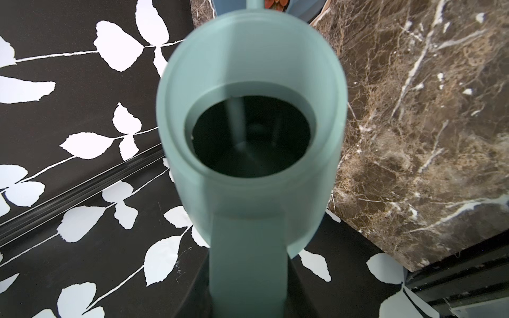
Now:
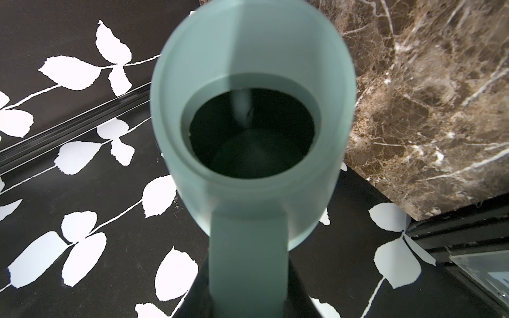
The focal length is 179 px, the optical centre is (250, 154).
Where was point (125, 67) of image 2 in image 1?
[134, 135]
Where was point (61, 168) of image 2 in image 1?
[63, 236]
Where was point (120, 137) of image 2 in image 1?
[124, 200]
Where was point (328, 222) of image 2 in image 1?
[329, 279]
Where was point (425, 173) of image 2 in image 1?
[406, 226]
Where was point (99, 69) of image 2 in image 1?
[112, 139]
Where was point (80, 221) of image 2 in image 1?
[77, 295]
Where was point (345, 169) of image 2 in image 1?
[338, 221]
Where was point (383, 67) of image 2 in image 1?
[354, 141]
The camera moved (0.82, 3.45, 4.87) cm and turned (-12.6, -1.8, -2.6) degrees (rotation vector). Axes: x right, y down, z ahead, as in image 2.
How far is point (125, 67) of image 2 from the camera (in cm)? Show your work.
In image 1: (134, 135)
Lens distortion: small, but non-square pixels can throw off triangulation
Depth by eye ≈ 49.2 cm
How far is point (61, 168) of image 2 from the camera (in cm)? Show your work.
In image 1: (63, 236)
Lens distortion: small
With the camera's turn undone = (63, 236) rotated by (12.6, 1.8, 2.6) degrees = (83, 183)
Shift in x = 83 − 61 = 22 px
Pixels from centre = 83 − 250 = -167 px
Depth = (focal length × move right − pixels from centre × move ahead) / shift = (179 × 0.82 − (-167) × 4.87) / 22 = (146.78 − (-813.29)) / 22 = 960.07 / 22 = 43.6 cm
